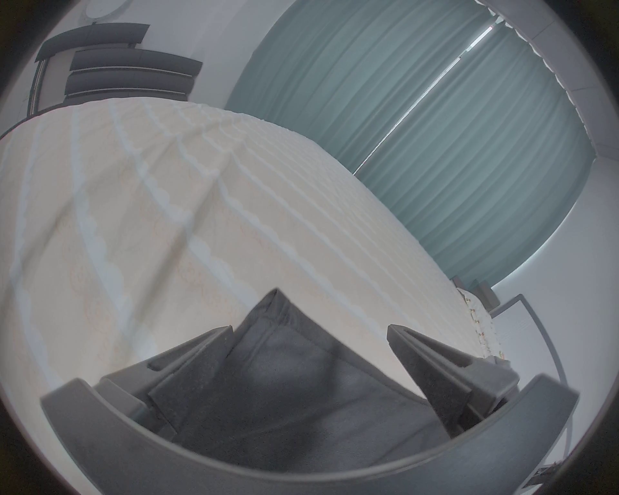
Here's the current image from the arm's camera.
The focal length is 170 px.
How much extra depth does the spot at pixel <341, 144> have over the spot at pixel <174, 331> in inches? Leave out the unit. 44
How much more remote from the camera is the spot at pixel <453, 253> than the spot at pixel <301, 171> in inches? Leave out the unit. 31
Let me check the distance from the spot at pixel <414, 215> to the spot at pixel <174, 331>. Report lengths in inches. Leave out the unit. 58
